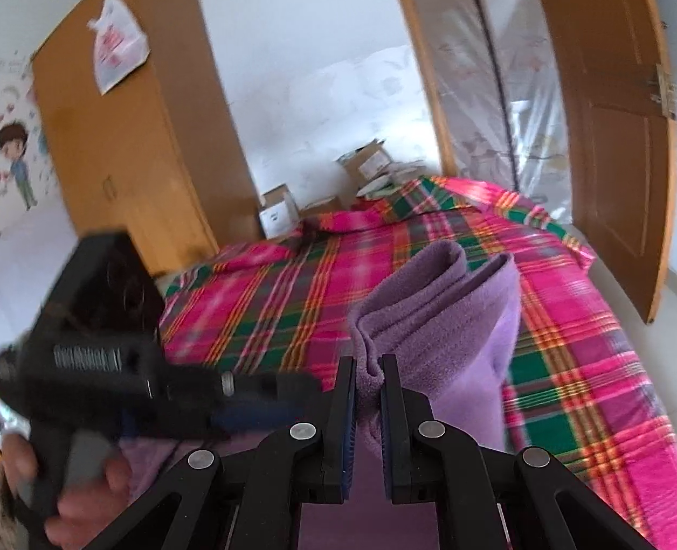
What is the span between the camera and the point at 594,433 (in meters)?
0.175

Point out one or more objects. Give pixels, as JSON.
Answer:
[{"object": "white plastic bag", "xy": [117, 43]}]

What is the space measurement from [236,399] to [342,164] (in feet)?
5.081

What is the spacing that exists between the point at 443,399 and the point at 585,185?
1.906 m

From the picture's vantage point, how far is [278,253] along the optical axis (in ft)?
2.238

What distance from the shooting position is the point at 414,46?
1.239 metres

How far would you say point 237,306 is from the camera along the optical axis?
54.8 cm

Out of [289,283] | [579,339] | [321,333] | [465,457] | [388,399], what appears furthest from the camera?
[289,283]

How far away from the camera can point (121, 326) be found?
16.6cm

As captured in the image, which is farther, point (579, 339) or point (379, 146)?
point (379, 146)

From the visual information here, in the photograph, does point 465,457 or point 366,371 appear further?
point 366,371

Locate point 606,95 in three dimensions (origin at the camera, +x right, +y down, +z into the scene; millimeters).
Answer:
(1096, -771, 899)

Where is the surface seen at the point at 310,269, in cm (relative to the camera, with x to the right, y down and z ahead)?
(-5.0, -1.0, 58.5)

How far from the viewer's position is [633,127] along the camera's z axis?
78.1cm

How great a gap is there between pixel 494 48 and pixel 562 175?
0.880 metres

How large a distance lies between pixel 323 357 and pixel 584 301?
0.304 meters

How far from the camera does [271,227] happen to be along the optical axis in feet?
5.367

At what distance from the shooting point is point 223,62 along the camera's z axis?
1379mm
